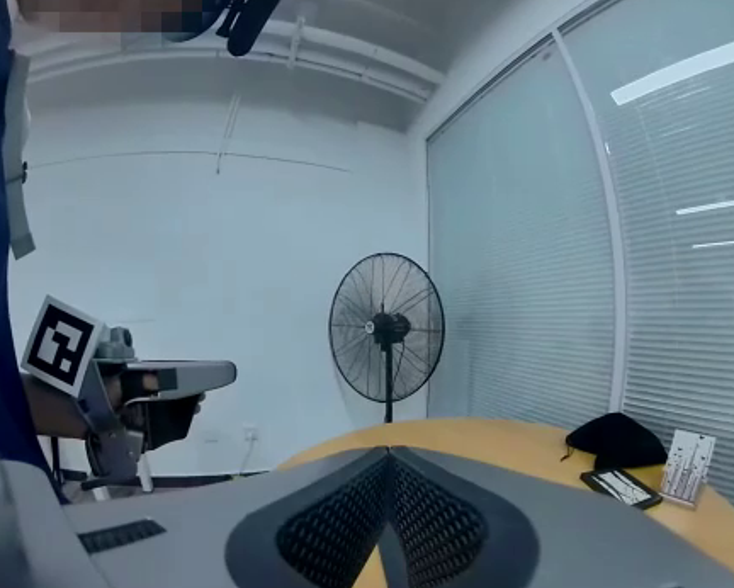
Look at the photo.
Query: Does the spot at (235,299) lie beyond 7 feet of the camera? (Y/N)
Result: N
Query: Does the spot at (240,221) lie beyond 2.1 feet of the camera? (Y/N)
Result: Y
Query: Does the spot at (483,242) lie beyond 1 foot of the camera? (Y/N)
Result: Y
